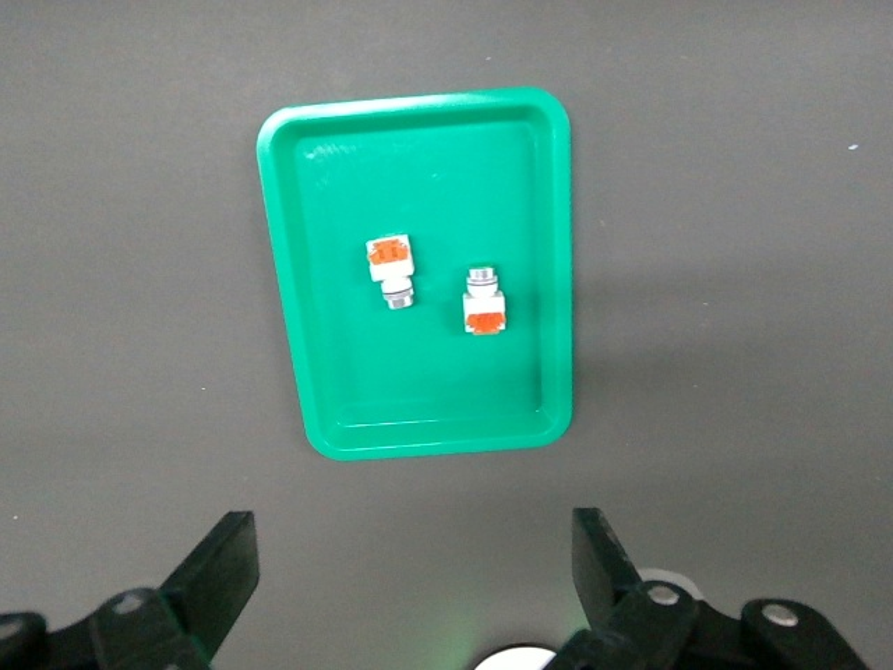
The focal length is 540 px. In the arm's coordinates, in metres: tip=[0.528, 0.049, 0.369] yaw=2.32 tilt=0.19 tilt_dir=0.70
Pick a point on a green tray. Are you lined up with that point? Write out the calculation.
Green tray: at (463, 173)
Where the gripper would land: (443, 298)
Offset right in the image ~ 0.021 m
Offset up in the image ~ 0.115 m
Image right, in the arm's axes = (cos(yaw), sin(yaw)) = (cos(2.32), sin(2.32)) = (-0.681, 0.732)
Image up, in the arm's axes = (-sin(yaw), cos(yaw)) = (-0.732, -0.681)
Move = offset right * image right + offset up * image up = 0.021 * (-0.681, 0.732) + 0.115 * (-0.732, -0.681) = (-0.098, -0.063) m
New position = tip + move = (0.528, 0.049) + (-0.098, -0.063) = (0.430, -0.014) m
Length of the move = sqrt((-0.098)**2 + (-0.063)**2) = 0.117 m
Lined up (within 0.02 m)? 0.117 >= 0.02, so no
